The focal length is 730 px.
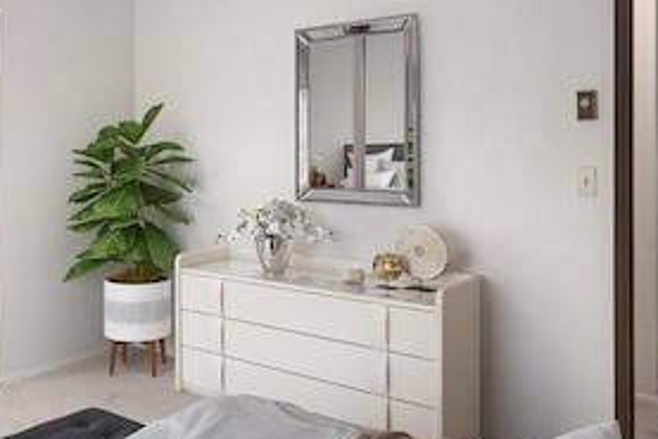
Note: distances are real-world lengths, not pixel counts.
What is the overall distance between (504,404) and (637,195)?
153 centimetres

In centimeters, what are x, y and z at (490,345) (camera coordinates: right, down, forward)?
(72, 57, 352)

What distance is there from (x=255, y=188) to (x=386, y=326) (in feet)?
4.43

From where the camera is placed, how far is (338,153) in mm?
3894

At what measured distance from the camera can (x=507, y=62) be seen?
3364 mm

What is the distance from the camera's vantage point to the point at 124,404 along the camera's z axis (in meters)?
3.79

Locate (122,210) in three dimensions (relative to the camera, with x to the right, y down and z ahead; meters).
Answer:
(-1.20, -0.06, 4.10)

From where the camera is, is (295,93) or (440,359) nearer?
(440,359)

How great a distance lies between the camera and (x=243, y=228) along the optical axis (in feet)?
13.6

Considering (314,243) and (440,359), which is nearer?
(440,359)

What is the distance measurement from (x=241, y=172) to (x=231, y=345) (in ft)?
3.48

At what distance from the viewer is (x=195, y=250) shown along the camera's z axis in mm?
4385

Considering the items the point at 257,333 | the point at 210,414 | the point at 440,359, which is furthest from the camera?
the point at 257,333

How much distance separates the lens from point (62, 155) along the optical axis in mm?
4284

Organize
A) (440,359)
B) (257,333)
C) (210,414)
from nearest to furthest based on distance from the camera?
1. (210,414)
2. (440,359)
3. (257,333)

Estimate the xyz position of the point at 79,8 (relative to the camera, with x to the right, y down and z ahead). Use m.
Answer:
(-1.56, -1.32, 4.30)

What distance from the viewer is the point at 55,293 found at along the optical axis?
14.3 feet

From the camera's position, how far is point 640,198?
4275 millimetres

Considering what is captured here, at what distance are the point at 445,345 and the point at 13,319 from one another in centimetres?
250

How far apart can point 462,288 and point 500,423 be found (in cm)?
71

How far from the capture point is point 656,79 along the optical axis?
4.23 meters

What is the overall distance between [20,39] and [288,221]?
1888 millimetres

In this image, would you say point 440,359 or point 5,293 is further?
point 5,293
